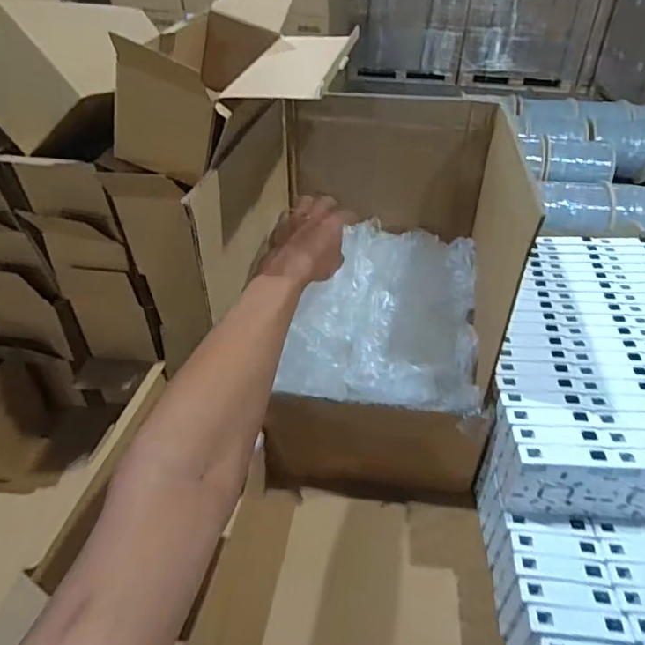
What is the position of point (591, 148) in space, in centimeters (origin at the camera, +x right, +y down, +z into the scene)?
(131.5, -84.9, 231.8)

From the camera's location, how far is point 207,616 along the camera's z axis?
531 millimetres

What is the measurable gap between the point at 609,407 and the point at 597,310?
0.16 m

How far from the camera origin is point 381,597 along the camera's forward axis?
21.37 inches

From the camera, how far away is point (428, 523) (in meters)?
0.59

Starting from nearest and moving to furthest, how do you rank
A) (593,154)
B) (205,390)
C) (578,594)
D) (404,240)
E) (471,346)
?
1. (205,390)
2. (578,594)
3. (471,346)
4. (404,240)
5. (593,154)

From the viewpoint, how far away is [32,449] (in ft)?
2.19

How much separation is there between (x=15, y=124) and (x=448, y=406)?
50.3 centimetres

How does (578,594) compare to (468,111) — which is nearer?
(578,594)

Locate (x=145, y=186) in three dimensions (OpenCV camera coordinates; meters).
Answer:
(-0.172, -0.134, 0.491)

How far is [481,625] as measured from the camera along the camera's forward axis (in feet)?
1.70

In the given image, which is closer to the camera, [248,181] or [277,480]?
[248,181]

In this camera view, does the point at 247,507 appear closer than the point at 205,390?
No

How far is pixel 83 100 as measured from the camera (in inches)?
17.04

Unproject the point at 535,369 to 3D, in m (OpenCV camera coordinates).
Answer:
(0.232, 0.051, 0.539)

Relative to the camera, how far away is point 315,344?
0.55 metres

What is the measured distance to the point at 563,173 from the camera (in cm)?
228.2

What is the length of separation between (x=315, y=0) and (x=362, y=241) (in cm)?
213.7

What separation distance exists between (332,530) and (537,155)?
7.532 ft

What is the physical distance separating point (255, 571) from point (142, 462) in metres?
0.32

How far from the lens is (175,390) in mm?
341

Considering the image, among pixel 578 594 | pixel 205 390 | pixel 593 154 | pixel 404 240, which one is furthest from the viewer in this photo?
pixel 593 154

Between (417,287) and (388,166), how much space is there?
17.8cm
